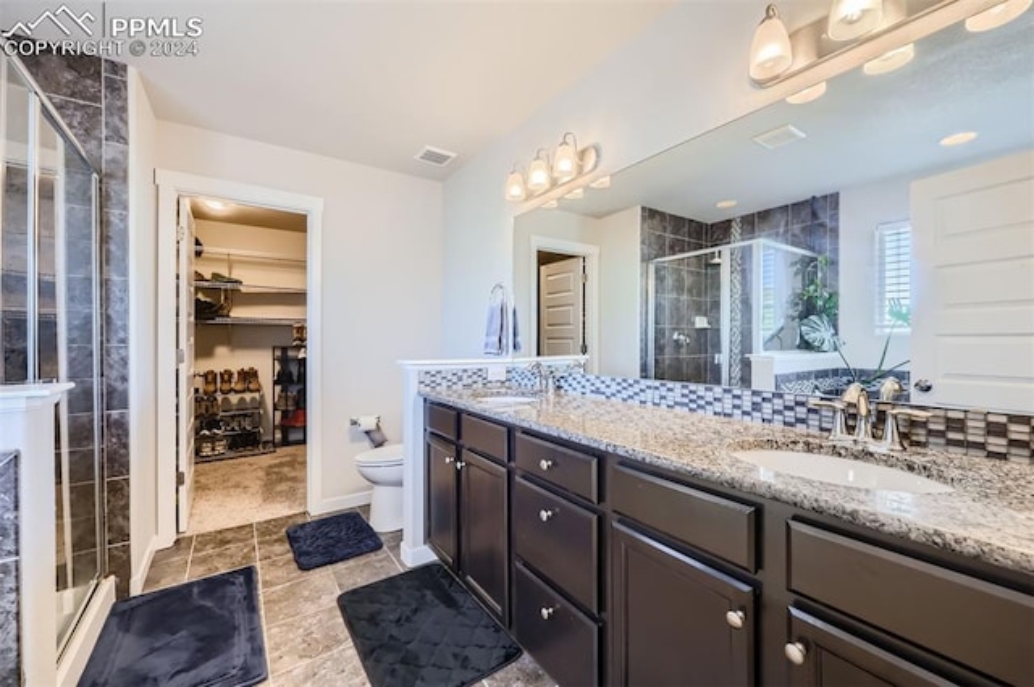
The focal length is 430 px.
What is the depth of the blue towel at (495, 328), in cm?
259.0
